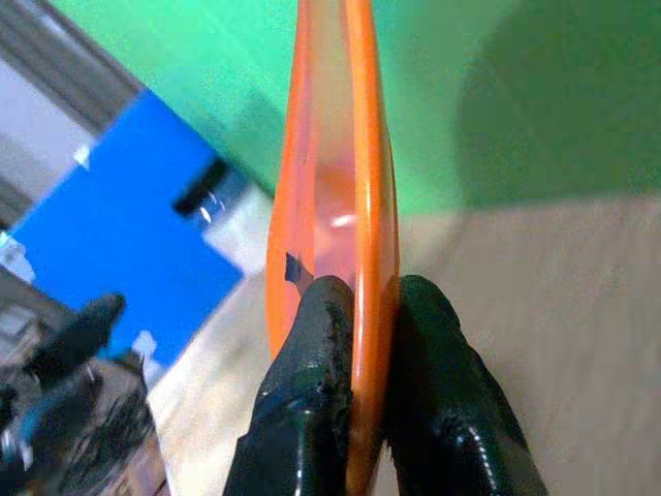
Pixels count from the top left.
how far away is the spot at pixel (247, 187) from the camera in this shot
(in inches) It's about 23.2 inches away.
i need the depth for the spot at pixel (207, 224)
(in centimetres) 58.3 centimetres.
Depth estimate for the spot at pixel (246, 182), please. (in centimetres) Somewhere near 59.2 centimetres.
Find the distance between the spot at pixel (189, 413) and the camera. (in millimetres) Roughly 466 millimetres.
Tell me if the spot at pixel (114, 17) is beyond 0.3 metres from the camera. Yes
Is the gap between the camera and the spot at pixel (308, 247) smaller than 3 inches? No
